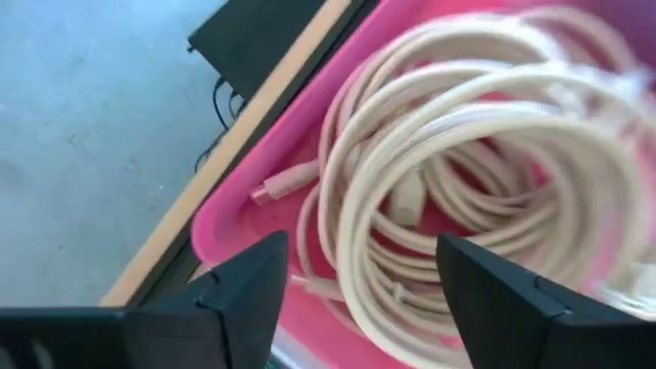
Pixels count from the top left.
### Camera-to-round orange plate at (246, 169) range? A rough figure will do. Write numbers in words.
no round orange plate visible

